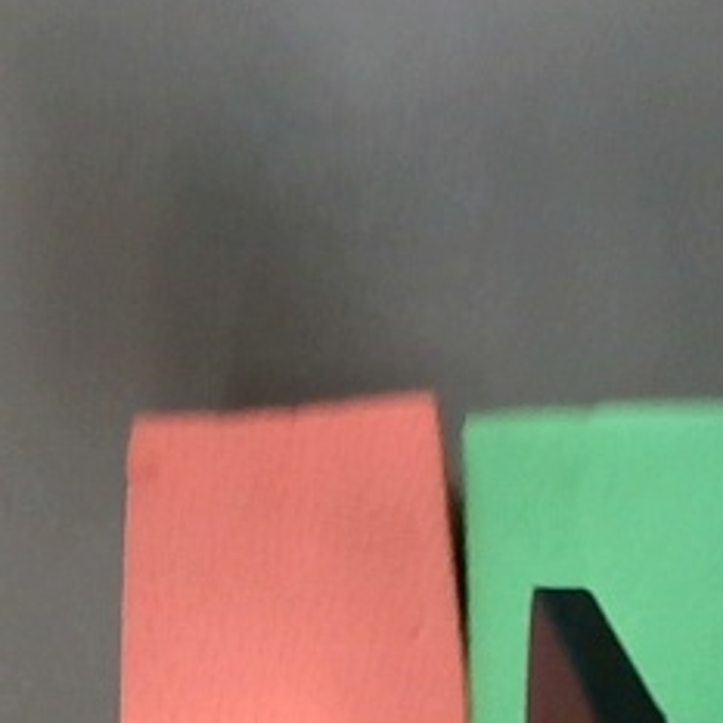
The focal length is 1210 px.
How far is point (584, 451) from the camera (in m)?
0.217
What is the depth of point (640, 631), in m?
0.201
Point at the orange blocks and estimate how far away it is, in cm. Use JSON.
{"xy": [293, 575], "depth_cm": 21.3}
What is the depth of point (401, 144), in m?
0.322
